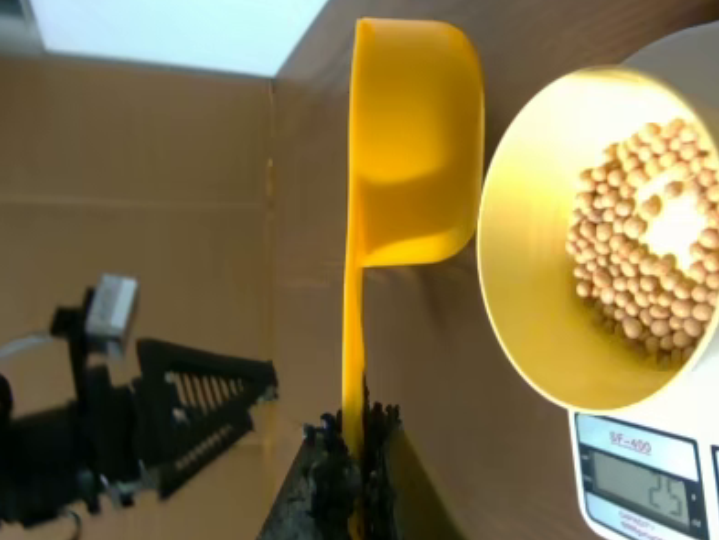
Please tell me the depth of point (x=714, y=90) as seen from the camera. Reply in plain English.
Roughly 20.8 cm.

Compare the depth of point (x=158, y=399) and point (x=661, y=522). Which is farther? Reply in plain English.
Point (x=158, y=399) is more distant.

Estimate the distance from the camera to point (x=207, y=476). Reply in plain English.
93.5 cm from the camera.

Work out how far point (x=214, y=205) is from the camera's viewpoint. Reply in plain English.
I'd estimate 94.8 cm.

Looking at this photo, what's the depth of point (x=396, y=312)? Reply in plain English.
About 53.6 cm from the camera.

What's the depth of point (x=154, y=392) in this frame? Reply in plain English.
That's 30.2 cm.

how far away is point (x=158, y=399) from point (x=214, y=205)
Reply in plain English.
Approximately 68.1 cm.

